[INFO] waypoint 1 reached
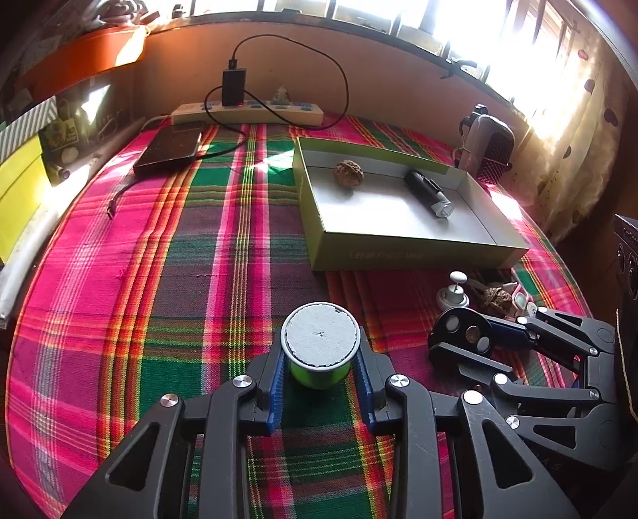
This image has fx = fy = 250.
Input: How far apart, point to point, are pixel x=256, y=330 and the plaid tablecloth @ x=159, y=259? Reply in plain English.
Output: About 3.4 inches apart.
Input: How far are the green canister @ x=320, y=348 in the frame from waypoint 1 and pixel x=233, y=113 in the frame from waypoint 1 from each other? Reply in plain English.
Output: Roughly 14.8 inches.
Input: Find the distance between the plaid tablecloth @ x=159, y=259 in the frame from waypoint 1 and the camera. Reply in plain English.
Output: About 5.7 inches from the camera.
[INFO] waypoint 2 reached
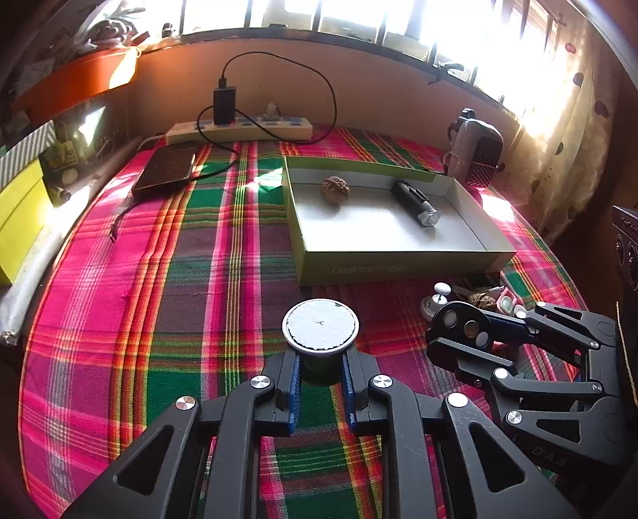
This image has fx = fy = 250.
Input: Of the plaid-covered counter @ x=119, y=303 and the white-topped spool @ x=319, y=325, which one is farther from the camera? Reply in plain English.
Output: My answer is the plaid-covered counter.
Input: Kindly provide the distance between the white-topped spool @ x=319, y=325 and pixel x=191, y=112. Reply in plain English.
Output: That's roughly 20.6 inches.
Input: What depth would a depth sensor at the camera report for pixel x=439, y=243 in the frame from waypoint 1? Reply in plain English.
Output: 6.3 inches or so.
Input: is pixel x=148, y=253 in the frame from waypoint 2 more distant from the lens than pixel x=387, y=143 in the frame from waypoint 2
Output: No
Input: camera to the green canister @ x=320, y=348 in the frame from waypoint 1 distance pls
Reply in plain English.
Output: The depth is 3.9 inches.
